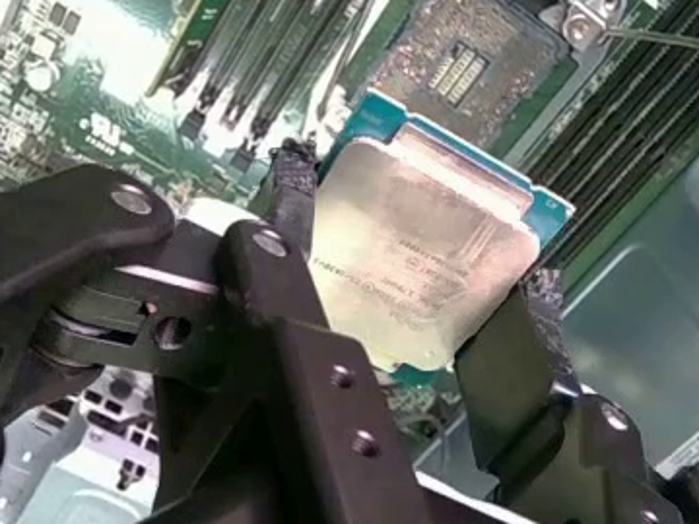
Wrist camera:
| closer to camera (the cpu at pixel 402,266 vs the thin locking lever at pixel 686,41) | The cpu. |
| the thin locking lever at pixel 686,41 to point 410,210 straight line | 16.9 cm. |
| farther from lens, point 383,61 or point 410,210 | Point 383,61. |
| point 309,181 distance from lens | 13.8 cm. |
| closer one (point 298,352, point 457,63) | Point 298,352. |
